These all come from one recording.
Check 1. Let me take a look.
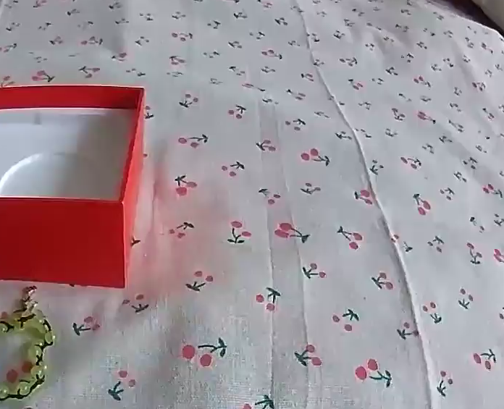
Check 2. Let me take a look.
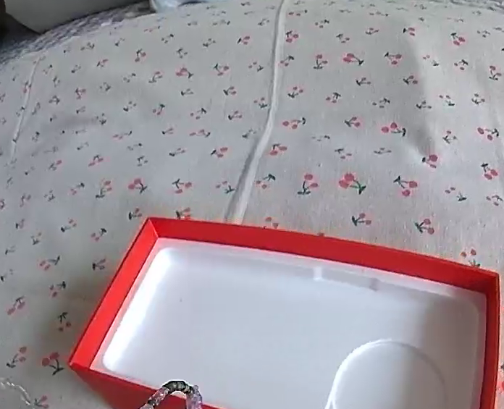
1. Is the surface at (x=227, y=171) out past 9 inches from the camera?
Yes
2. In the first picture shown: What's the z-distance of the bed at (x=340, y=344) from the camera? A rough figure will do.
The bed at (x=340, y=344) lies at roughly 8 inches from the camera.
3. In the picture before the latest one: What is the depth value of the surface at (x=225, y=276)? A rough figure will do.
From where the picture was taken, the surface at (x=225, y=276) is about 8 inches away.
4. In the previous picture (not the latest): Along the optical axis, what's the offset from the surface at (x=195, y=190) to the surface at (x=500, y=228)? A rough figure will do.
Measured from the camera, the surface at (x=500, y=228) sits behind the surface at (x=195, y=190) by 2 inches.
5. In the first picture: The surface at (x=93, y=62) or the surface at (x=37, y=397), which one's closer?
Of the surface at (x=37, y=397) and the surface at (x=93, y=62), the shallower in depth is the surface at (x=37, y=397).
